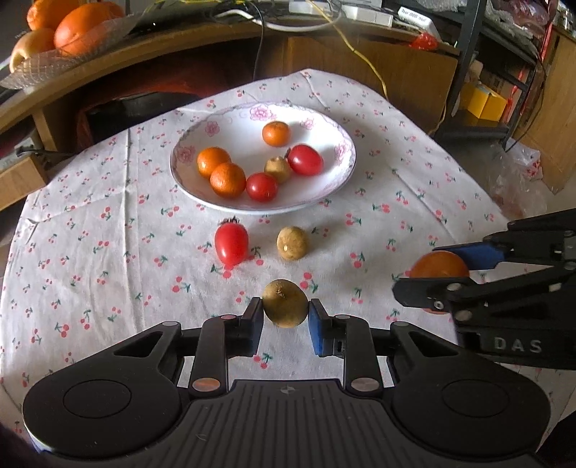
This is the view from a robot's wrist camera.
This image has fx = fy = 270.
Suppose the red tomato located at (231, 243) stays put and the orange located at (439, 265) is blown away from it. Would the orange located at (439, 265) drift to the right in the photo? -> yes
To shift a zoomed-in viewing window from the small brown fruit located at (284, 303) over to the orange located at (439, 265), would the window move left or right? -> right
